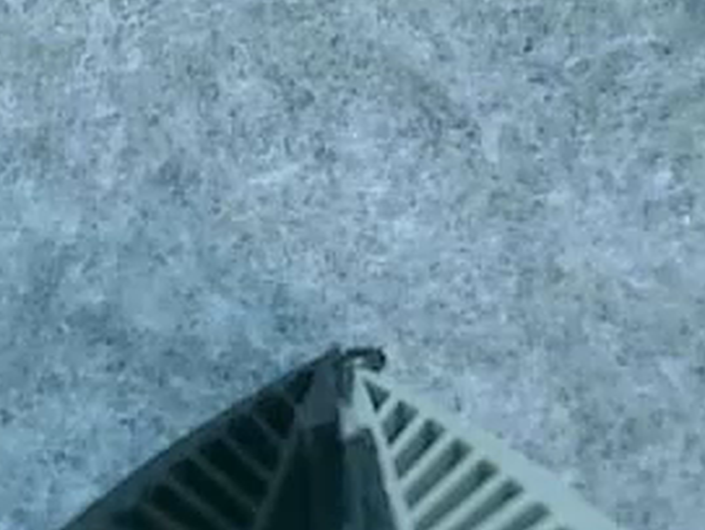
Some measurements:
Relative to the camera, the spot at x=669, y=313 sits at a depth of 130 millimeters.
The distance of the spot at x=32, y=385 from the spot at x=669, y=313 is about 72 millimeters.
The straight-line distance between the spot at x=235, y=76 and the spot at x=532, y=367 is 48 millimeters.
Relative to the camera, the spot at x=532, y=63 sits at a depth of 133 millimeters.
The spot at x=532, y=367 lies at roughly 131 millimeters from the camera.
